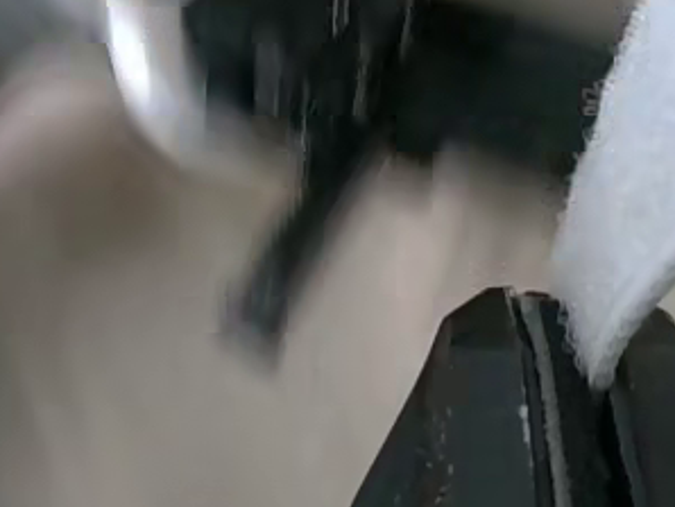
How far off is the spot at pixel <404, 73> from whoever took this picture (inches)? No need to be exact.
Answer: 6 inches.
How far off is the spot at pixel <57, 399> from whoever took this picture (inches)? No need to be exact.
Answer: 11 inches.
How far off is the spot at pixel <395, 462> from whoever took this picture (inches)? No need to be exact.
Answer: 3 inches.
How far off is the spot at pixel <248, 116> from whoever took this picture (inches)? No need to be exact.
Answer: 6 inches.
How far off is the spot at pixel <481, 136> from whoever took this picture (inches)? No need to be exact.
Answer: 6 inches.
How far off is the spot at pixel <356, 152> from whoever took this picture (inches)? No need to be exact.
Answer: 7 inches.
